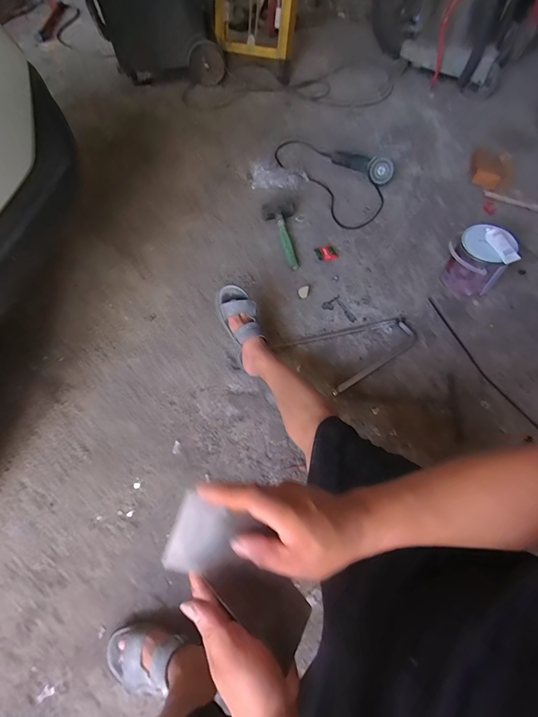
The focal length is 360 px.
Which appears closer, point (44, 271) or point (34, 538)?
point (34, 538)

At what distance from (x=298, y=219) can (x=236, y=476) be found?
0.986 meters

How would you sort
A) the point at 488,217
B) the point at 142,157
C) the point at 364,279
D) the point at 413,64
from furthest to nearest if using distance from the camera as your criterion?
the point at 413,64 → the point at 142,157 → the point at 488,217 → the point at 364,279

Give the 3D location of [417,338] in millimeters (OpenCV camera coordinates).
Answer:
(446, -61, 1070)

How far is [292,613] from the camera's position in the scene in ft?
1.141

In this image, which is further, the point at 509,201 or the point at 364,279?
the point at 509,201

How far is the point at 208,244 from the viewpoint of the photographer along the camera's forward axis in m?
1.329

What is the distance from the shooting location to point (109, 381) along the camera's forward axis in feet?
3.399

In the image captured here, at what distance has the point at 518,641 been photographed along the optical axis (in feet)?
0.785

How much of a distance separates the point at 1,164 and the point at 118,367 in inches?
22.29

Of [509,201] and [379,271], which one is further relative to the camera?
[509,201]

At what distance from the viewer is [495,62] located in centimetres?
164.6

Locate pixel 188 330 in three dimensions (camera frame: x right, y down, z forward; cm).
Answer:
(-25.0, -8.8, 110.8)

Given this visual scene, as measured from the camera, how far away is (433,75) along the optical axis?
5.857 ft

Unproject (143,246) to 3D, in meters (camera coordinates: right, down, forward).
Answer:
(-0.462, -0.413, 1.310)

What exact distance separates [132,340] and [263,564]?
0.937 metres

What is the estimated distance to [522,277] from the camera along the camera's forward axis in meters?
1.167

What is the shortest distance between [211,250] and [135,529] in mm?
947

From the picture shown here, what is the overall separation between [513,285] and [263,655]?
125.1 cm

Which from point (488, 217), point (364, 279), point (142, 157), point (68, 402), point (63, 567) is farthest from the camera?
point (142, 157)

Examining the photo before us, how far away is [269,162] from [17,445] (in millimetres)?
1372

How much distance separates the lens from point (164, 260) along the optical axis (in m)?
1.283

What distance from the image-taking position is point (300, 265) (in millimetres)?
1236
